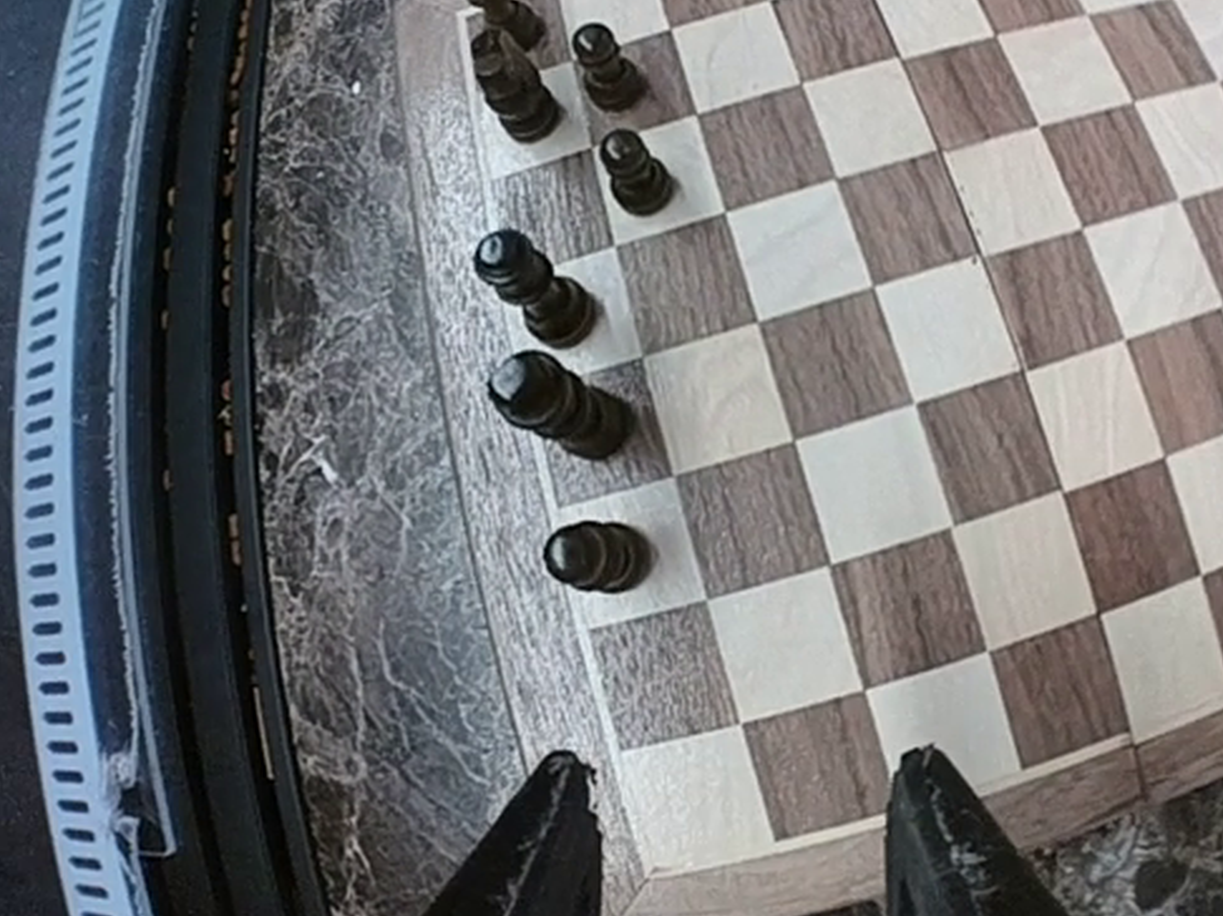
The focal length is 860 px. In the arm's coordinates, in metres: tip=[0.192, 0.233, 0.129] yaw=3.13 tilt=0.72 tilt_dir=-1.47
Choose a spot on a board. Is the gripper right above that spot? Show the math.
Board: pixel (1073, 454)
Spot straight below the gripper: (787, 693)
Offset right in the image ≈ 0.069 m
Offset up in the image ≈ 0.054 m
Image right, in the arm's axes = (cos(yaw), sin(yaw)) = (cos(3.13), sin(3.13)) = (-1.000, 0.012)
Image up, in the arm's axes = (-sin(yaw), cos(yaw)) = (-0.012, -1.000)
Move = offset right · image right + offset up · image up = 0.069 · (-1.000, 0.012) + 0.054 · (-0.012, -1.000) = (-0.070, -0.053) m
Goal = tip + move = (0.192, 0.233) + (-0.070, -0.053) = (0.122, 0.180) m
Length of the move = √((-0.070)² + (-0.053)²) = 0.088 m
Lined up (within 0.02 m)? 0.088 ≥ 0.02, so no
